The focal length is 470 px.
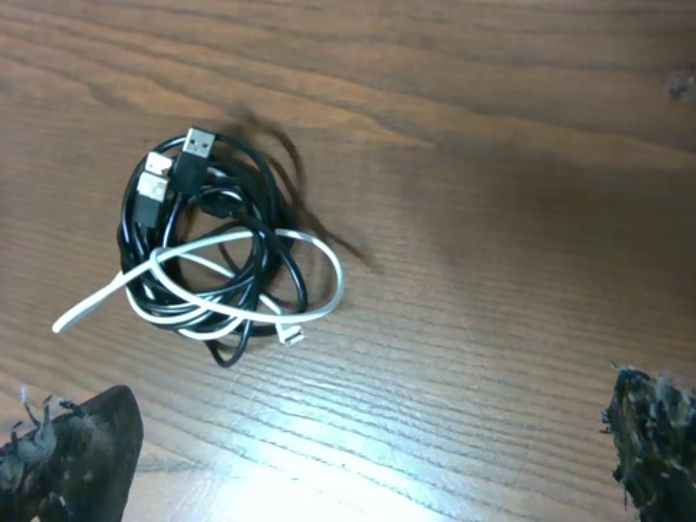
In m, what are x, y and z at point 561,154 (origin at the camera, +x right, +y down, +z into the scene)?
(0.099, -0.049, 0.215)

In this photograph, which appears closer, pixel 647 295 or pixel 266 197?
pixel 647 295

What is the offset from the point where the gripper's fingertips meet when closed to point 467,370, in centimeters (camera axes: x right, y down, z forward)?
(5.3, 1.6, 12.0)

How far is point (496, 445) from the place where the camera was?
8.22 inches

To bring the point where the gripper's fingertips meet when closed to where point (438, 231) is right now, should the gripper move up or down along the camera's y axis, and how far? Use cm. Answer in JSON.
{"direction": "up", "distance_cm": 4.9}

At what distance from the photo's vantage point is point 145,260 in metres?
0.238

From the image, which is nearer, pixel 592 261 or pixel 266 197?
pixel 592 261

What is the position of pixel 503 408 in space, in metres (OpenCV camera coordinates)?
(0.070, 0.066, 0.210)

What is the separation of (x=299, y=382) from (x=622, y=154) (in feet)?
0.607

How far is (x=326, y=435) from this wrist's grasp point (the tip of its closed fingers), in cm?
14.2

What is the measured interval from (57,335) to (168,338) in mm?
71

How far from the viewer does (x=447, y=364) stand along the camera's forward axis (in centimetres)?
21.7

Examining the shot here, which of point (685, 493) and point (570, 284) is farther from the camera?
point (570, 284)

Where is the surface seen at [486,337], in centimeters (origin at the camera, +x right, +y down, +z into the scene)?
(6.4, 3.5, 21.4)

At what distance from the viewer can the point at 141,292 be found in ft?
0.799

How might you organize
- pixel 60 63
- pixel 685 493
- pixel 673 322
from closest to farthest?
pixel 685 493, pixel 673 322, pixel 60 63

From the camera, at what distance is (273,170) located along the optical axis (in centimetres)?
24.8

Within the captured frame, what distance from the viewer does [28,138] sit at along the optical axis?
0.944 feet

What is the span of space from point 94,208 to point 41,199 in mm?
38

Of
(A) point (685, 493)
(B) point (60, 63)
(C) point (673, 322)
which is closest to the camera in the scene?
(A) point (685, 493)

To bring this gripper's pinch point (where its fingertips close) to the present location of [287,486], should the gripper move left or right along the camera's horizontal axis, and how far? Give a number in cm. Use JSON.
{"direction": "left", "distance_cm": 3.1}

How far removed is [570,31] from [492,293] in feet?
0.428

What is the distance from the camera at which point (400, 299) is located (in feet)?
0.740

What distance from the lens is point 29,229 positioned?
0.920 feet

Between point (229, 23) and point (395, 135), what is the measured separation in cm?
11.7

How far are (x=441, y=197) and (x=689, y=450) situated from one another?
0.545ft

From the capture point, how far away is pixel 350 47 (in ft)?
0.802
